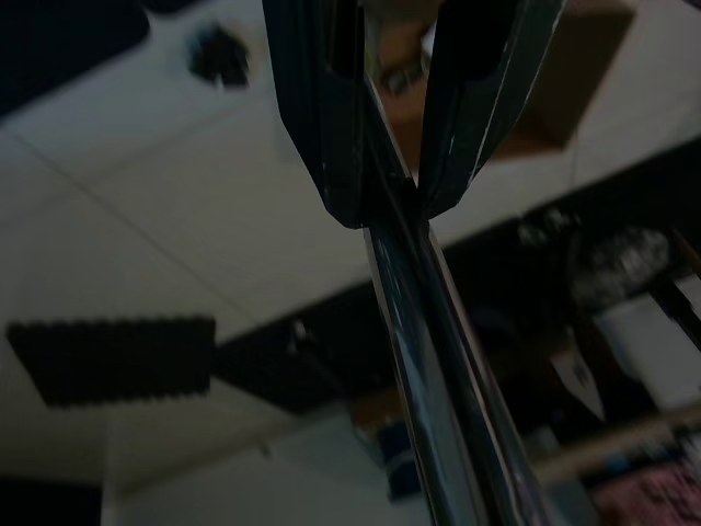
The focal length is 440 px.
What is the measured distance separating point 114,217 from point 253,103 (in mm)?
371

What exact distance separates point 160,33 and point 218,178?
28.3 centimetres

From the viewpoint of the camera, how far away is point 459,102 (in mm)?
68

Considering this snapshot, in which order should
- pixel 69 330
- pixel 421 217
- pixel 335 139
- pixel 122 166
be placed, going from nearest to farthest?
pixel 335 139 < pixel 421 217 < pixel 122 166 < pixel 69 330

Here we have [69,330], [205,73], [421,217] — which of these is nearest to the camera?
[421,217]

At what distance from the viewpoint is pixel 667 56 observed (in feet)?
2.949

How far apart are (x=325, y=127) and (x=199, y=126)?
782mm

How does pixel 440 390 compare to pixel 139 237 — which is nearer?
pixel 440 390

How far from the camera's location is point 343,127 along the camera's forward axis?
0.073m

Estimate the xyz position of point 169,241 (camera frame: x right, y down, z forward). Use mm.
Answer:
(-387, -55, 945)

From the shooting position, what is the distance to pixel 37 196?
80.5 centimetres

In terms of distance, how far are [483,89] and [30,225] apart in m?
1.002

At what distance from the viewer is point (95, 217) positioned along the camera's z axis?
86.1 centimetres

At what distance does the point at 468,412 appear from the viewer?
0.076 meters

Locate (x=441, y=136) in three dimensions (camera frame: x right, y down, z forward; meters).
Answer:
(0.016, -0.023, 0.076)

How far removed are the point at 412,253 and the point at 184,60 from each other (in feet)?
2.337

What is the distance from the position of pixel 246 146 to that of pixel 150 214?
0.248 m

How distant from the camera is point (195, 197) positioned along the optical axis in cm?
88.1

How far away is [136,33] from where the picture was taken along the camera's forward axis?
0.623 metres

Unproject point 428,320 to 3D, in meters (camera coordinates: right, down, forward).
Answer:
(0.016, 0.010, 0.085)

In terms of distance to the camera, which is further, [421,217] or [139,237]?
[139,237]

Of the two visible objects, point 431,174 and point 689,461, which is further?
point 689,461

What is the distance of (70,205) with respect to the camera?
2.728ft
